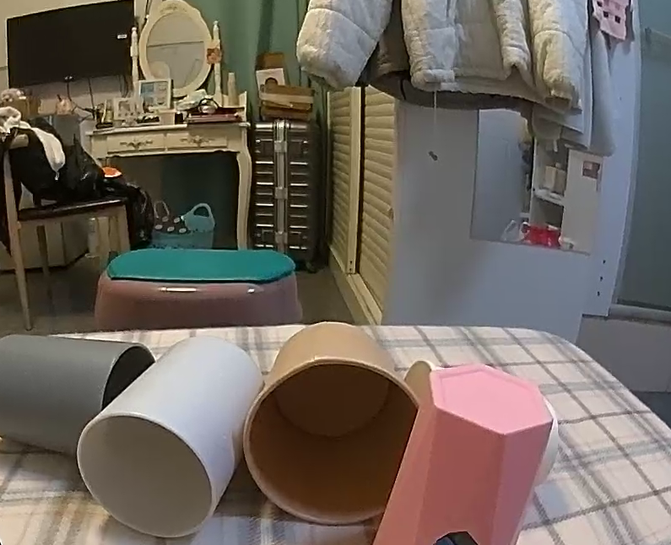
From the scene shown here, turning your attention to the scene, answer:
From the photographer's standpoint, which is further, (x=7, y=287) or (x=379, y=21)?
(x=7, y=287)

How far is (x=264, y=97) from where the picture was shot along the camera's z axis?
2304 mm

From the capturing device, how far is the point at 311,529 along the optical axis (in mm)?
233

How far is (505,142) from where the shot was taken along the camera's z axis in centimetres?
138.9

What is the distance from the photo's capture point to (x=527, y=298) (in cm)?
138.1

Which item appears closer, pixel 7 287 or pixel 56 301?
pixel 56 301

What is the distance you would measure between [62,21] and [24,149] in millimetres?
1306

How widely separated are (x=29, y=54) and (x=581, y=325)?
284.1 centimetres

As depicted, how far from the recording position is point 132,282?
0.751 meters

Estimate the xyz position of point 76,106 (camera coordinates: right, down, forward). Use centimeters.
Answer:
(-132.5, -96.9, 248.3)

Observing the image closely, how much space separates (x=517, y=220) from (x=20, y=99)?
7.567 ft

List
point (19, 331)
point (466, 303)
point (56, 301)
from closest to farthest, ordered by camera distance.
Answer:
1. point (466, 303)
2. point (19, 331)
3. point (56, 301)

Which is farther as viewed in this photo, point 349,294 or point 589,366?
point 349,294

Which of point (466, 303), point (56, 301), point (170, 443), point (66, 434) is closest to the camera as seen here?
point (170, 443)

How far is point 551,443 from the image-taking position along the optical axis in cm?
25.1

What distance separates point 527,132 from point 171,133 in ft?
5.013

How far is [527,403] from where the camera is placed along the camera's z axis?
0.184m

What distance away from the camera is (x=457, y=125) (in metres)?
1.227

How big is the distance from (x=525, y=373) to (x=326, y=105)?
2.255m

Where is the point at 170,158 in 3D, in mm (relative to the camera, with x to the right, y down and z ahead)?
(-778, -584, 2429)

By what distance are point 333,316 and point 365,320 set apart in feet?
0.877

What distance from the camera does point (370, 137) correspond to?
1.838 meters

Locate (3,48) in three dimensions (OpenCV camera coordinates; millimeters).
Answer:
(-1732, -1398, 2327)
